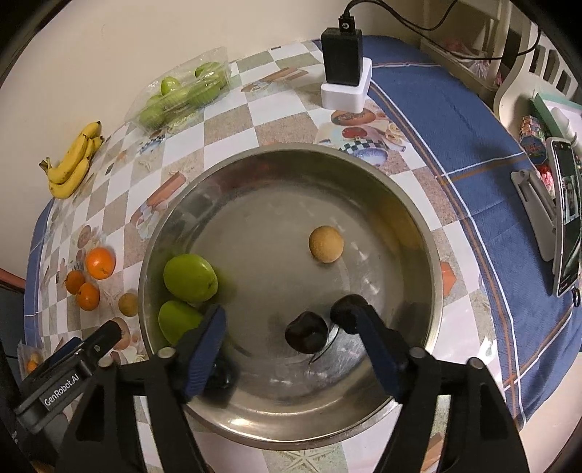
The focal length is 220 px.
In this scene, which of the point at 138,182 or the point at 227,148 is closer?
the point at 227,148

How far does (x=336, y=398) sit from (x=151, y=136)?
0.422 meters

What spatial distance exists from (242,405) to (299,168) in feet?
0.655

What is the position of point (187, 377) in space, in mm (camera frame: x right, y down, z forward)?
(-35, 43, 61)

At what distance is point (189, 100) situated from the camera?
249 millimetres

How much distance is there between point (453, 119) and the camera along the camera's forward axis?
0.188 metres

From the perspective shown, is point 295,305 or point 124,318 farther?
point 124,318

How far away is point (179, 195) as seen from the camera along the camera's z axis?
18.2cm

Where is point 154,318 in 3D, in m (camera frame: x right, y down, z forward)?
(-0.116, 0.058, 0.159)

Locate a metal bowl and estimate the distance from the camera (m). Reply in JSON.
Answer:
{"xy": [418, 233], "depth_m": 0.132}

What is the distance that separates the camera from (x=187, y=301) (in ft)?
0.529

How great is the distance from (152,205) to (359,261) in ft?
0.774

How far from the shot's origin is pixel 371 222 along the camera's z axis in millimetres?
165

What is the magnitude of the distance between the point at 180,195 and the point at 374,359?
0.193 m

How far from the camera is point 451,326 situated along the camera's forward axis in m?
0.133

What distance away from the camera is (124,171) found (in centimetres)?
27.1

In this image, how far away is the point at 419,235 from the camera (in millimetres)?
131

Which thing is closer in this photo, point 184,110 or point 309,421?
point 309,421
